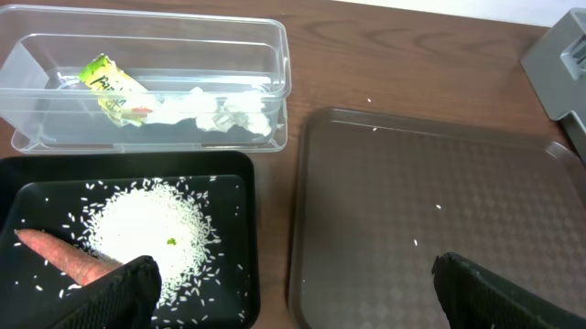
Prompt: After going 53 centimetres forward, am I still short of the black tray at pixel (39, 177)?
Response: no

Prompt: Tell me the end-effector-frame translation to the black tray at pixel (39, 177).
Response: Go 28.7 centimetres to the left, 8.6 centimetres down and 21.9 centimetres forward.

